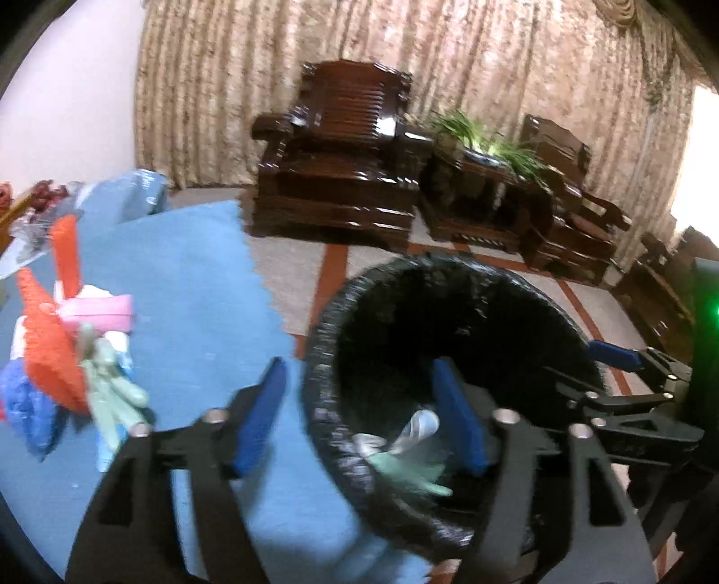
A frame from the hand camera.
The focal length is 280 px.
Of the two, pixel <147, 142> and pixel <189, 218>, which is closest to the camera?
It looks like pixel <189, 218> is nearer.

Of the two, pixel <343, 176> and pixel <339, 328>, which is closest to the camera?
It looks like pixel <339, 328> is nearer.

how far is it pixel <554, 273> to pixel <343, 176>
I get 1.5 m.

